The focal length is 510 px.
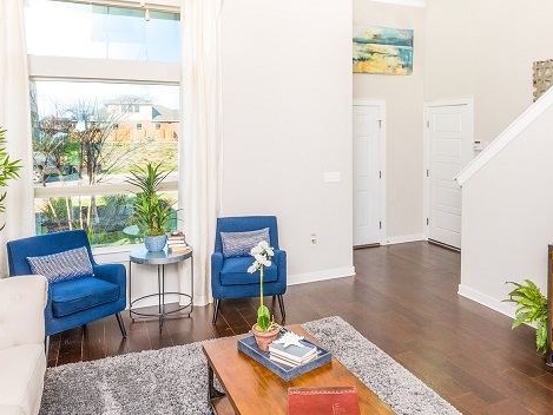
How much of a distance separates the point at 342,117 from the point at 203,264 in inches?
92.1

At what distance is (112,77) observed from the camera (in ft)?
16.2

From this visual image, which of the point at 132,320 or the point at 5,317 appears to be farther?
the point at 132,320

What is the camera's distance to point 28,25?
472 cm

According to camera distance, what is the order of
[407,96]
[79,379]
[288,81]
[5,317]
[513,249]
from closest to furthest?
[5,317], [79,379], [513,249], [288,81], [407,96]

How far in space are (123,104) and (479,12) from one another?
199 inches

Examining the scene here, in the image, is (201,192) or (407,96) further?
(407,96)

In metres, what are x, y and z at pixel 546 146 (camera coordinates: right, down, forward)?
(2.26, -0.51, 4.15)

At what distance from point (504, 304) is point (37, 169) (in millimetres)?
4549

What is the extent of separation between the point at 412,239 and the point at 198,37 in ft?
16.1

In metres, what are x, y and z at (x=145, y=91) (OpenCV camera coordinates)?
(-1.31, -1.17, 5.20)

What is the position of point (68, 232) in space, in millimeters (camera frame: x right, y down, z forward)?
(-1784, 219, 4503)

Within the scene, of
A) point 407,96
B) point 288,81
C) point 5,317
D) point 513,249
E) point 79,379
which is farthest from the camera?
point 407,96

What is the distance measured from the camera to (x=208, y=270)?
5318 mm

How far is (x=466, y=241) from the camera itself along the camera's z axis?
17.2ft

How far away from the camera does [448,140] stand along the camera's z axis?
7.70 metres

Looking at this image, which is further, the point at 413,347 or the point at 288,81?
the point at 288,81

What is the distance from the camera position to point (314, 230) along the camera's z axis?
19.4 feet

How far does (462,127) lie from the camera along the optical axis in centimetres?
743

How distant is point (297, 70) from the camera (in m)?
5.66

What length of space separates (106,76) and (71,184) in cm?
110

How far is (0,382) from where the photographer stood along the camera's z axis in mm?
2492

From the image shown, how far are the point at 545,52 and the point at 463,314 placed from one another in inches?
138
